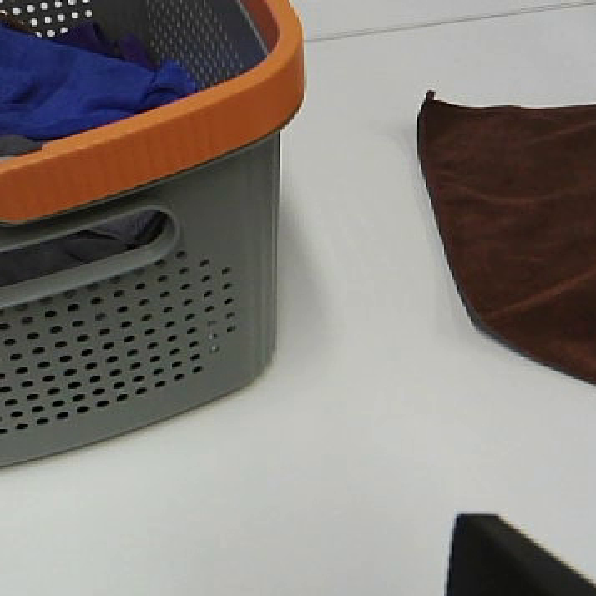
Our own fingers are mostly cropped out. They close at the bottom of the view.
Relative to the end effector, the grey perforated basket at pixel (65, 319) falls on the left.
For the fingertips to be even with the grey perforated basket at pixel (65, 319), the arm must advance 243 millimetres.
